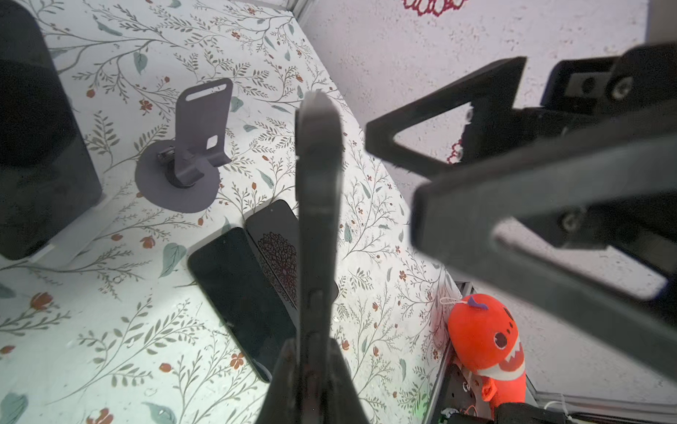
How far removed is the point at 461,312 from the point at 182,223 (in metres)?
0.46

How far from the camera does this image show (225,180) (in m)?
0.29

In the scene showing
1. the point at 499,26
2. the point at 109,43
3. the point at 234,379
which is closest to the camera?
the point at 234,379

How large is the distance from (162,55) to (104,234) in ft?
0.76

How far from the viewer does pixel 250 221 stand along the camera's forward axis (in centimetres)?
28.7

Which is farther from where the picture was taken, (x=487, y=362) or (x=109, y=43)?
(x=487, y=362)

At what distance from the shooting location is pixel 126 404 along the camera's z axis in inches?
6.79

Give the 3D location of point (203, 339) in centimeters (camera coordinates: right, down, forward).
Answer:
(-12.9, 11.3, 22.1)

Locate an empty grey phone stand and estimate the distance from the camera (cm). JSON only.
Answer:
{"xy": [195, 146], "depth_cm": 21.1}

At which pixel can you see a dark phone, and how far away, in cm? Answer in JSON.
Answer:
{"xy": [277, 232], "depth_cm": 30.6}

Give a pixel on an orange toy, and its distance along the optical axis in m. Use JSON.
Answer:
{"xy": [485, 338], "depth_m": 0.419}

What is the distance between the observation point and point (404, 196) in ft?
2.02

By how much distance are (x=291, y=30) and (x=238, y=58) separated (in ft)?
0.64

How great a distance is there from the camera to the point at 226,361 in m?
0.23

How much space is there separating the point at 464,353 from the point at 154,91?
57.8cm

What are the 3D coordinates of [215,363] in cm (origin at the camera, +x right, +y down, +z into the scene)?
(-11.7, 13.3, 22.2)

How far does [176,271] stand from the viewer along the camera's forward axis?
22.6cm

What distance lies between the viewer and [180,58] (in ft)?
1.03

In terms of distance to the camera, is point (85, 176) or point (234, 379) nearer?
point (85, 176)

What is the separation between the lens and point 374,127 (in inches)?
5.27
